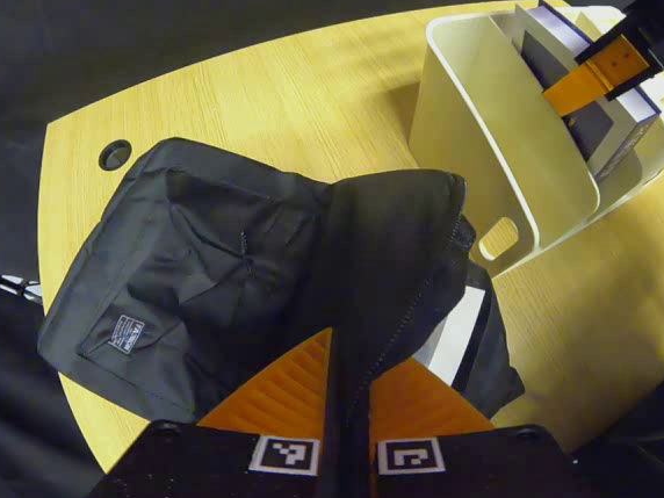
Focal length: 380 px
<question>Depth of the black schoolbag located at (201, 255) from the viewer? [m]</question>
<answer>0.335 meters</answer>
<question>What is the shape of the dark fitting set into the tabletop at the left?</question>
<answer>Round</answer>
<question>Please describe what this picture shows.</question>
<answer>A gripper holds the edge of a black fabric bag on a wooden table, while another gripper reaches towards books in a pale holder at the upper right.</answer>
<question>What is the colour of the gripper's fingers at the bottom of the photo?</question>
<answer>Orange</answer>
